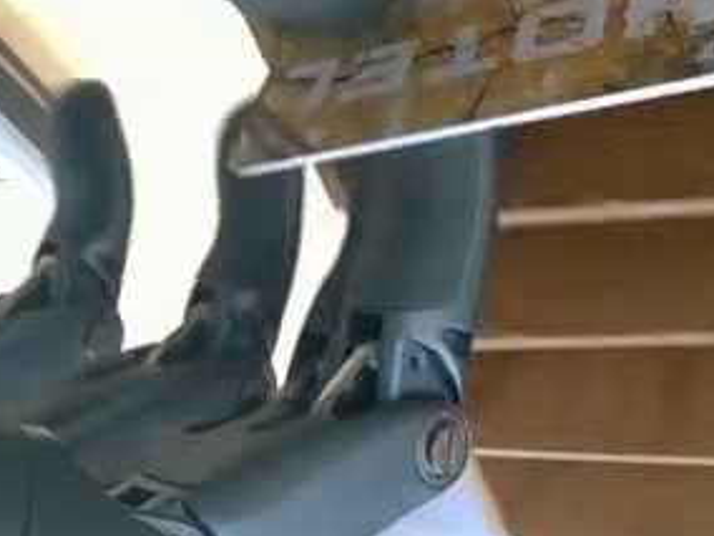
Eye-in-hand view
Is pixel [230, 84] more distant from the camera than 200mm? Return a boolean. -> True
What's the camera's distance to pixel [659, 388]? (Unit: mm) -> 185mm or so.
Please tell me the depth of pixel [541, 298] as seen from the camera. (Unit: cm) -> Looks like 17.9cm.
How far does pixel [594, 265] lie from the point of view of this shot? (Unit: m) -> Its depth is about 0.177m.
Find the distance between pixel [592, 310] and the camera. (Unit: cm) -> It's about 17.4cm away.
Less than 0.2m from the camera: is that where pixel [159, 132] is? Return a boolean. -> False
